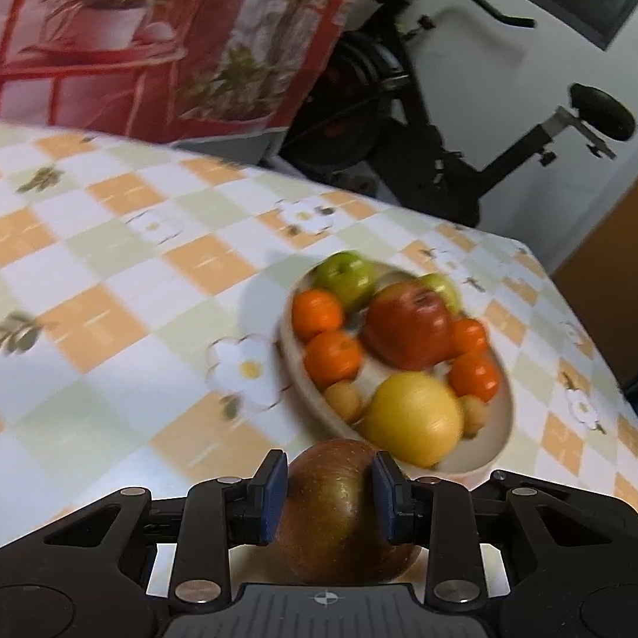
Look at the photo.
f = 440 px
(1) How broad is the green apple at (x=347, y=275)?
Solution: I'd estimate 4.3 centimetres.
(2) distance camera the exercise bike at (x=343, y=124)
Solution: It's about 123.6 centimetres away.
